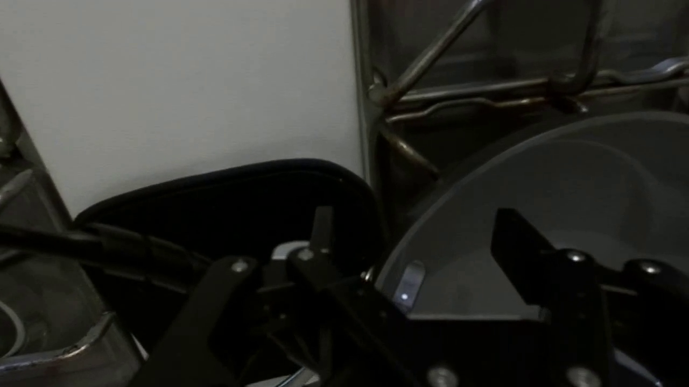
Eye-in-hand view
Measured in 3D, the distance from point (1, 202) to point (477, 124) is 9.8 inches.
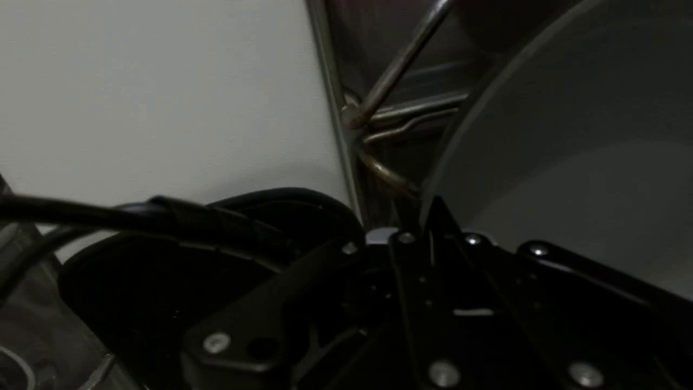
Measured in 3D, the distance from point (175, 176) to point (316, 27) is 4.2 inches.
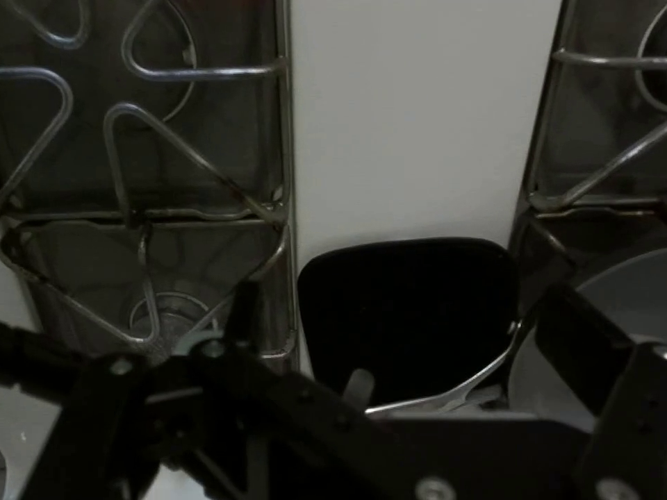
Measured in 3D, the distance from point (64, 364) to point (451, 39) is 11.7 inches.
